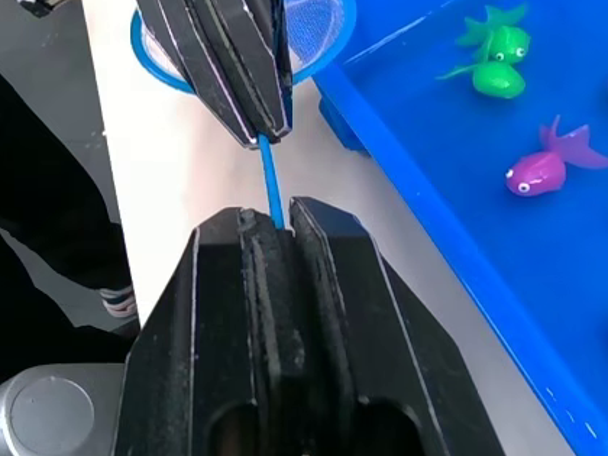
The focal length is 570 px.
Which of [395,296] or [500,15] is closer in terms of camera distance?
[395,296]

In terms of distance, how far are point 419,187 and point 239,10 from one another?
4.19 inches

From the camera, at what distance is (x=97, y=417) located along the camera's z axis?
0.335m

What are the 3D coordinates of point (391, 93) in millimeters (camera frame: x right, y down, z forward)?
(44, -69, 289)

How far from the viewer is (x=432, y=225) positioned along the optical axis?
19.8 cm

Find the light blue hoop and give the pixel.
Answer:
[311,12]

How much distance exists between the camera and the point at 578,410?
0.158 meters

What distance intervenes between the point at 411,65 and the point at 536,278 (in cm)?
12.6

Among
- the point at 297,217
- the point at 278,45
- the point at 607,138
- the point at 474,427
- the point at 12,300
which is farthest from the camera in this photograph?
the point at 12,300

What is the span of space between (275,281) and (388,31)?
236 mm

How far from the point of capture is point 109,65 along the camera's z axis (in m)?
0.442

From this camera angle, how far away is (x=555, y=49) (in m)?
0.270

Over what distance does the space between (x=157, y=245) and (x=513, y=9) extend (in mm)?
225

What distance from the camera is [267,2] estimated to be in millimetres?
119

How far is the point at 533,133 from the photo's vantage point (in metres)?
0.256

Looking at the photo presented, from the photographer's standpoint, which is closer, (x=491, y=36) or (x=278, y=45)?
(x=278, y=45)

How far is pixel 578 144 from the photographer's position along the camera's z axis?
0.246m

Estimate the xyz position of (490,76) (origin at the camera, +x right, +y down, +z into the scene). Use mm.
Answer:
(85, -70, 263)
